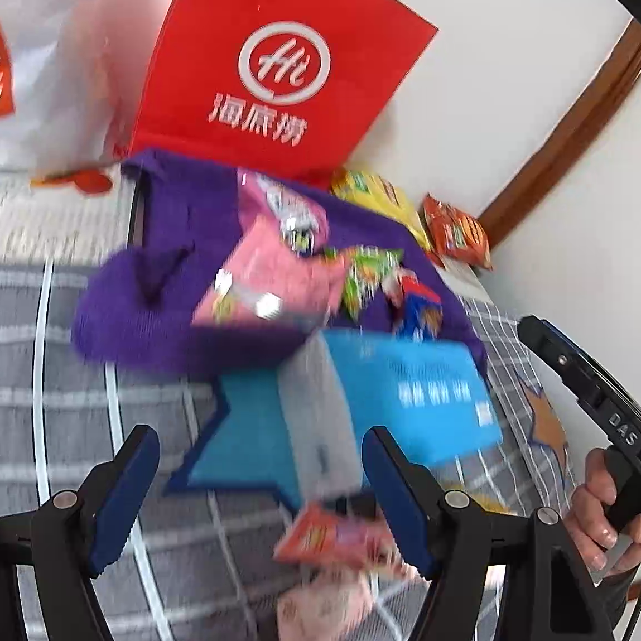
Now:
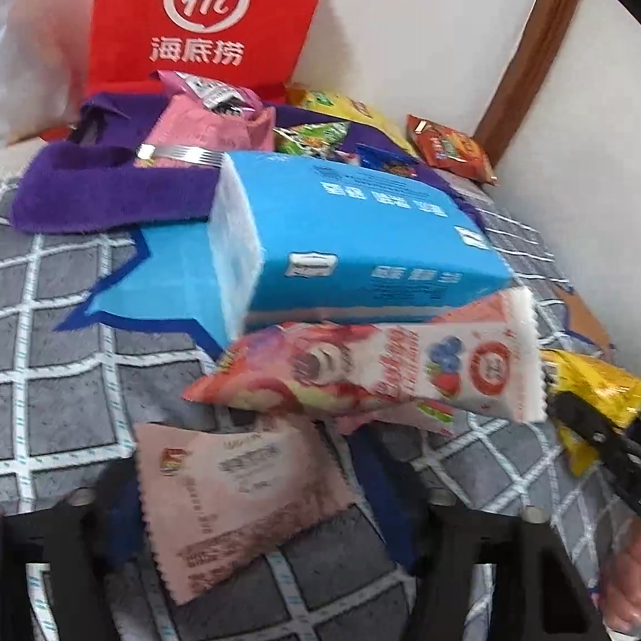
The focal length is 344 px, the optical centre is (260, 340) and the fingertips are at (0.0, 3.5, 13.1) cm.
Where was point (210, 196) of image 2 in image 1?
[287, 354]
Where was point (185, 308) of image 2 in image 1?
[266, 470]
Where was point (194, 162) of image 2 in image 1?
[275, 312]
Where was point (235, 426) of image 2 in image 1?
[312, 575]
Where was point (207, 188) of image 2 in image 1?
[287, 347]
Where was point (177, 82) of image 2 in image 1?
[258, 195]
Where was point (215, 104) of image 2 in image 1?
[289, 228]
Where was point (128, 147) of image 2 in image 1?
[187, 246]
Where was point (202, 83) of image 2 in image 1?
[282, 202]
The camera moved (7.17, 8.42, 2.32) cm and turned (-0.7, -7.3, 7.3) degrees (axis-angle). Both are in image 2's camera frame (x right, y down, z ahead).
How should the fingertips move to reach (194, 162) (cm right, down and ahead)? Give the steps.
In image 1: (275, 312)
Lens distortion: too large to triangulate
Estimated depth: about 18.0 cm
Right of the camera: about -3.8 cm
Down from the camera: about -10.5 cm
Offset = (right, down, depth) - fingertips = (-3.8, -10.5, 18.0) - (0.0, 3.5, 13.1) = (-3.8, -14.0, 4.9) cm
Between the fingers? no
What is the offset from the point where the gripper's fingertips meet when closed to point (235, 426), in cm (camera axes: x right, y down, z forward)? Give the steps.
In image 1: (312, 575)
Lens distortion: too large to triangulate
Estimated depth: about 13.0 cm
Right of the camera = (x - centre x) * depth / focal length = (235 - 260) * 13.0 / 344 = -0.9 cm
Down from the camera = (y - centre y) * depth / focal length = (426 - 340) * 13.0 / 344 = 3.2 cm
Offset = (right, down, depth) - fingertips = (-0.9, 3.2, 13.0) - (0.0, 3.5, 13.1) = (-0.9, -0.3, -0.1) cm
Between the fingers? yes
